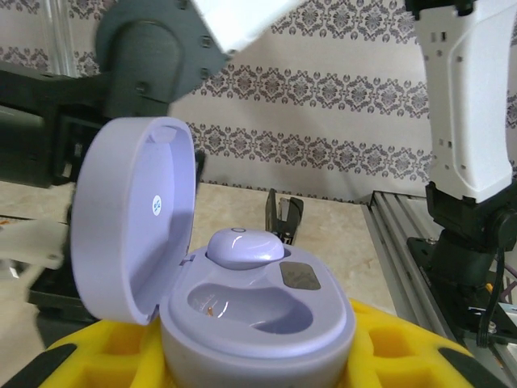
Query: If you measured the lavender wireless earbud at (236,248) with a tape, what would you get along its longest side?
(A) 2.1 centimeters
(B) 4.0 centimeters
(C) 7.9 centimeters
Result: A
